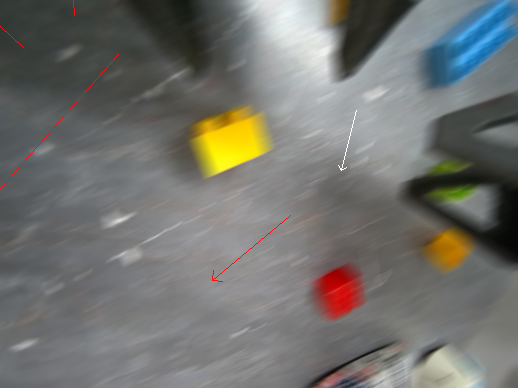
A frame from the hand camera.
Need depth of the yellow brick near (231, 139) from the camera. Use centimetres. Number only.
11.1
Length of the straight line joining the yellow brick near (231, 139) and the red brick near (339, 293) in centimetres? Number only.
15.6
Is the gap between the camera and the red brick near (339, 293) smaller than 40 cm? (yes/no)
yes
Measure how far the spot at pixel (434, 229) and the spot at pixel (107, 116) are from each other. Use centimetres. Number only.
31.8
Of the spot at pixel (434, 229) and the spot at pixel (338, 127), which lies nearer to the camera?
spot at pixel (338, 127)
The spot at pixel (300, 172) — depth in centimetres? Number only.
16.4
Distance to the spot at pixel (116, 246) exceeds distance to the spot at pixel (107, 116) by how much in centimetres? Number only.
2.0
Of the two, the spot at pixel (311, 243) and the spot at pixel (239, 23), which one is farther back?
spot at pixel (311, 243)
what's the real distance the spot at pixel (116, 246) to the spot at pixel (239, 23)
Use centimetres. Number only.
14.3
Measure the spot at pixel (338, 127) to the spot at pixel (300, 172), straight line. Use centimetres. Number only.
4.3
